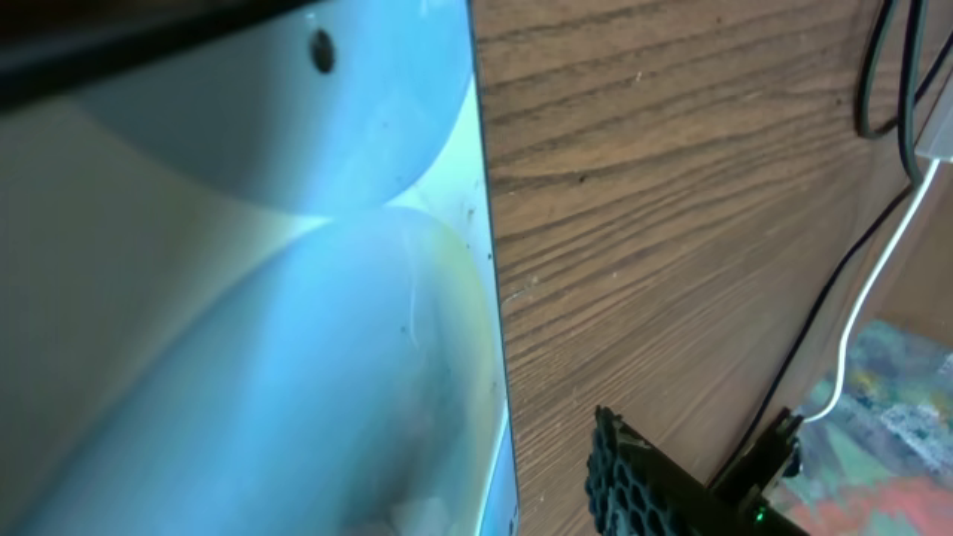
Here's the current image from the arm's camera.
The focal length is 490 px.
Relative to the gripper, is the phone located at <253, 378> on the left? yep
Work out whether, in its camera frame, the gripper shifts up or down to point straight at the phone located at <253, 378>. up
Please tell me the depth of the phone located at <253, 378> as seen from the camera. A rough figure will do. 7 cm
